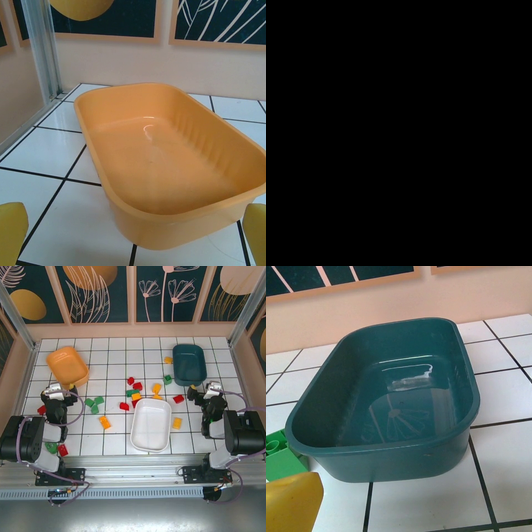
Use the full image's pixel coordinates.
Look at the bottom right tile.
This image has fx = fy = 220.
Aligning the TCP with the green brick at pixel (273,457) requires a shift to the left.
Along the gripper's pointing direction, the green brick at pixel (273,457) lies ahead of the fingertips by 7.9 cm.
